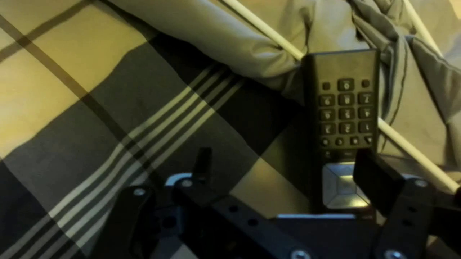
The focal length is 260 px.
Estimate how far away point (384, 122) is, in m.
0.205
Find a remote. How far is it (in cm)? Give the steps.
Pixel: (340, 73)
Opposite edges: (339, 51), (349, 208)
Size in pixels = √((349 - 339)² + (208 - 51)²) = 157 px
True size ≈ 11.1 cm
Depth = focal length · true size / size in pixels = 260 · 11.1 / 157 = 18.4 cm
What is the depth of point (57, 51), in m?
0.243
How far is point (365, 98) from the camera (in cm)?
18.1
